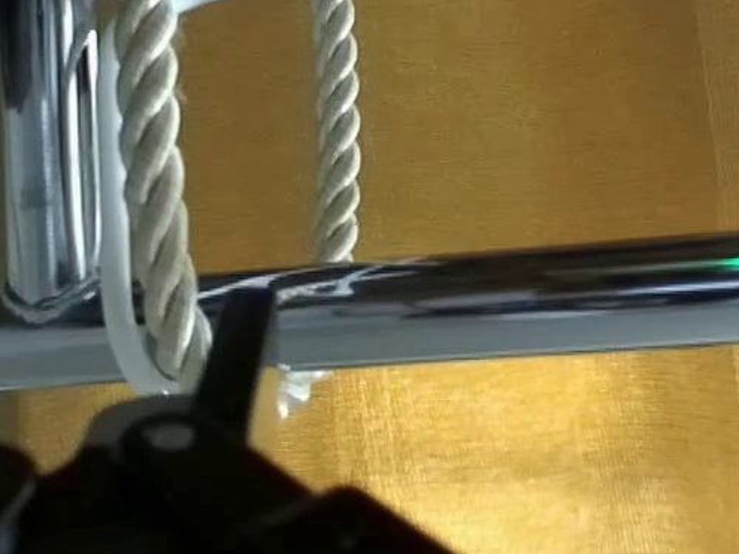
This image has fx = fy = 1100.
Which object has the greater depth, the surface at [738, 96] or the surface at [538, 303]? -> the surface at [738, 96]
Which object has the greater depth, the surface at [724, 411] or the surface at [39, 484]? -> the surface at [724, 411]
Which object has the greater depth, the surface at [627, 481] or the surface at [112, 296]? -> the surface at [627, 481]
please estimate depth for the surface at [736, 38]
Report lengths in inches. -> roughly 29.8 inches
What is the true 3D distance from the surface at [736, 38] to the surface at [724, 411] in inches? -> roughly 10.2 inches
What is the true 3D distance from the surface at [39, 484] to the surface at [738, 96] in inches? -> roughly 28.4 inches
